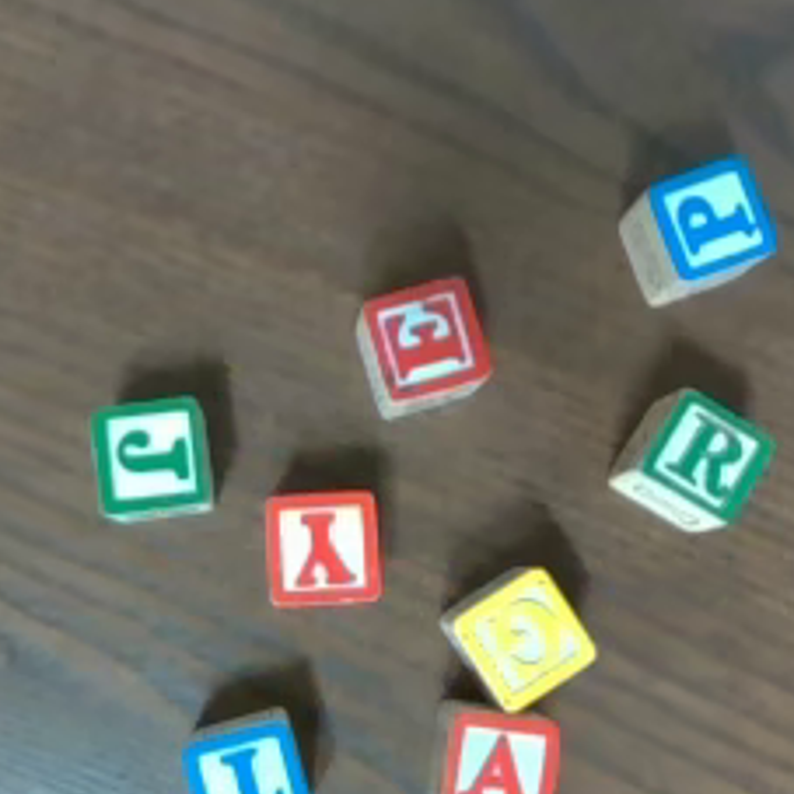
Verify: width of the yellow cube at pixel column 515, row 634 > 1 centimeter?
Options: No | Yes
Yes
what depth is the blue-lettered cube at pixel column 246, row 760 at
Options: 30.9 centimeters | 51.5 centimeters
30.9 centimeters
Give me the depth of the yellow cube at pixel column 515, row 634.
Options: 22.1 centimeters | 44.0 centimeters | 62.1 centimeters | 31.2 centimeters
31.2 centimeters
